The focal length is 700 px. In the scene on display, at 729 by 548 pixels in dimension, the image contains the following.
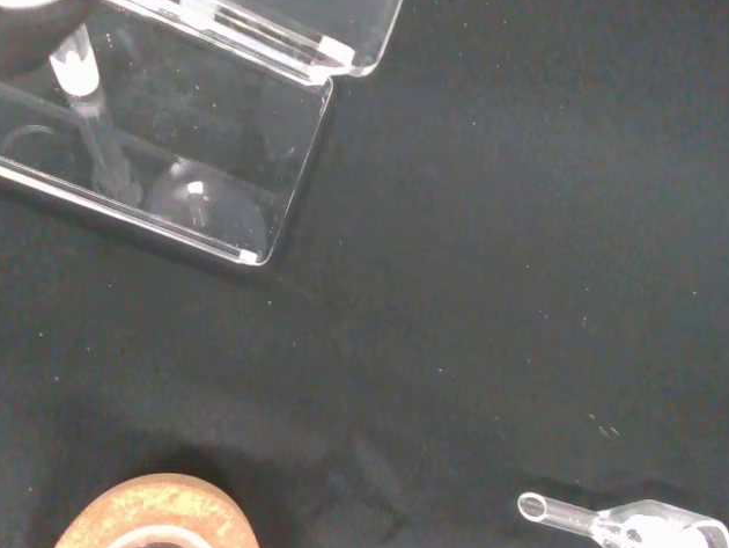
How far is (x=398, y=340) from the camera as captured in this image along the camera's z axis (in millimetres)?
319

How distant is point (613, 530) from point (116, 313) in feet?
0.777

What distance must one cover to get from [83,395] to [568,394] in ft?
0.702

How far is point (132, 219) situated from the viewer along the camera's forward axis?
0.300 metres

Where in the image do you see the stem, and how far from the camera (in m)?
(86, 108), 0.302 m

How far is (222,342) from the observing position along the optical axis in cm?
30.1

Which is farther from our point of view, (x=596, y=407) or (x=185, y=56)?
(x=596, y=407)

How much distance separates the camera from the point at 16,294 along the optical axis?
0.936ft

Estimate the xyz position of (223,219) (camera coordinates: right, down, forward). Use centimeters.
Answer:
(-6.1, -2.4, 30.8)

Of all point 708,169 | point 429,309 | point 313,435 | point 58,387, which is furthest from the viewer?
point 708,169

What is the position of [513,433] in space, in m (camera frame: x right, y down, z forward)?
(0.068, 0.073, 0.325)

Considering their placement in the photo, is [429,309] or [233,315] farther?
[429,309]

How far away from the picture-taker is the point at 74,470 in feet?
0.918

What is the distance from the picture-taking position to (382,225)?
12.84 inches

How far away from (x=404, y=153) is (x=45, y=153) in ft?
0.510

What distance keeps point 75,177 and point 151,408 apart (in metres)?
0.100

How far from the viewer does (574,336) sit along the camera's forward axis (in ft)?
1.115

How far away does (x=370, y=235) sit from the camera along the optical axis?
1.063 ft
